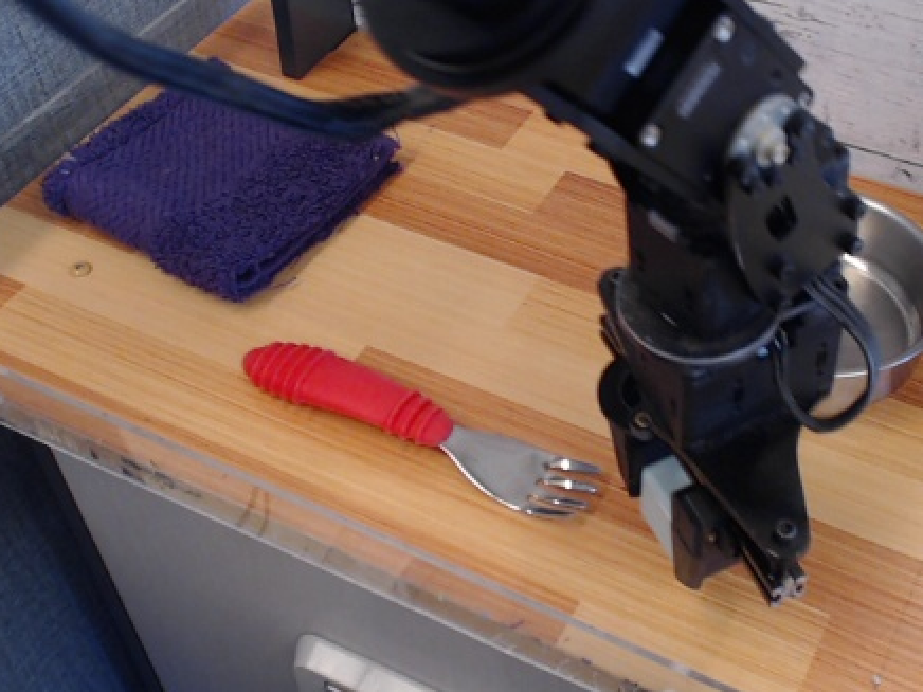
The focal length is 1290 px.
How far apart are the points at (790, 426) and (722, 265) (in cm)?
7.5
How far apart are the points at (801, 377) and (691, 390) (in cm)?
3.6
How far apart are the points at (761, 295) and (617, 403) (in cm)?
9.4
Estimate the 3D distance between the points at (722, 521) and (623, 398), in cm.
4.9
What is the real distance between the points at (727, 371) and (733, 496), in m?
0.03
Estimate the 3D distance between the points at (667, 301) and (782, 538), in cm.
6.8
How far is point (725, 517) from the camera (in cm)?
33.6
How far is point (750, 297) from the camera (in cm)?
29.1
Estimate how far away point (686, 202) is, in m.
0.28
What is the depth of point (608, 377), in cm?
36.8
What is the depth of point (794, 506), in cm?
32.1
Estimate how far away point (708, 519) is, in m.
0.34
